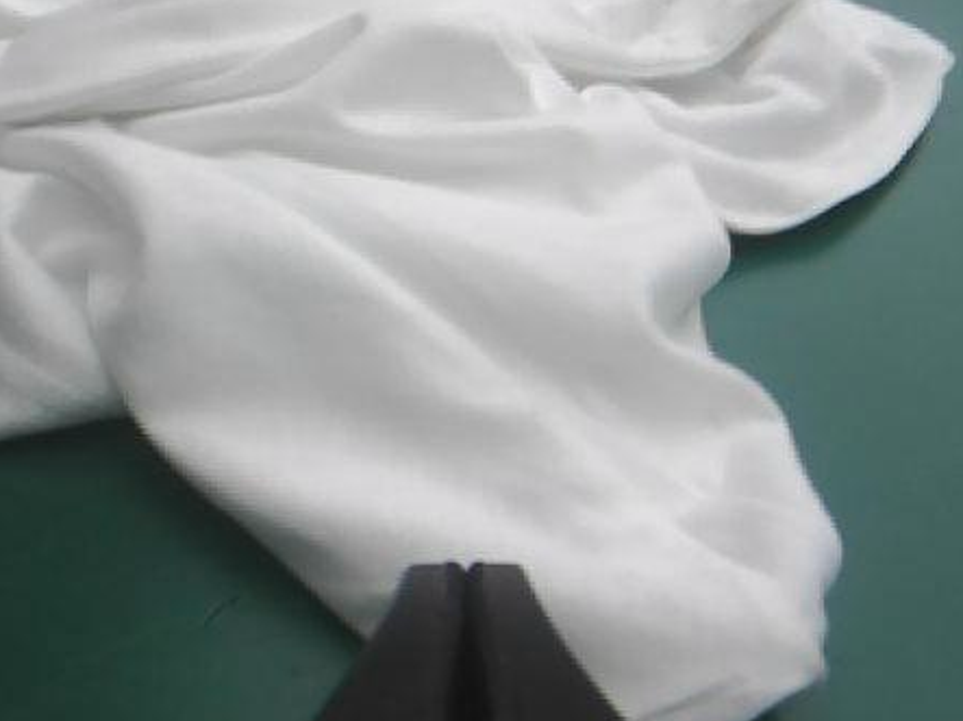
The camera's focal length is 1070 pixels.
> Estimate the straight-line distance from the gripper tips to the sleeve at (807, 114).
8.4 in
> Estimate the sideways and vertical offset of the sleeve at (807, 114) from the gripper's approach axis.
3.7 in to the right and 1.3 in up
